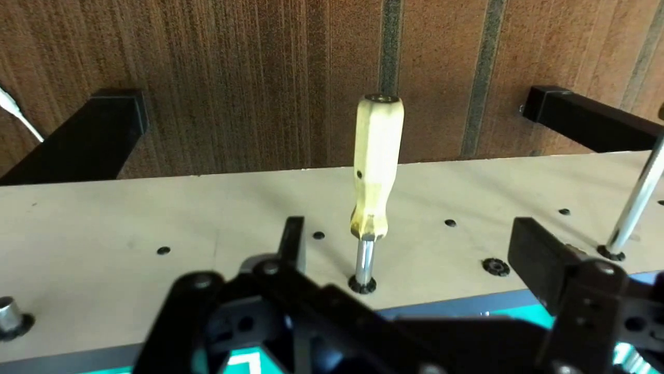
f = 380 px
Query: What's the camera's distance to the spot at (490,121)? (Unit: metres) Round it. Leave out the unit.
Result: 1.24
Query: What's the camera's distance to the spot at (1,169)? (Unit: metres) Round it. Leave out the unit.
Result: 0.98
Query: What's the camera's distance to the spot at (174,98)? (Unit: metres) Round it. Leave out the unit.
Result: 0.99
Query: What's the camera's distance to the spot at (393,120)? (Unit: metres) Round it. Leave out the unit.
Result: 0.29
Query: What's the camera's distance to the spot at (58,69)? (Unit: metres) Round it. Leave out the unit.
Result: 0.90
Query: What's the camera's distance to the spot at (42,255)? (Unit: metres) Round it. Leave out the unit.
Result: 0.36
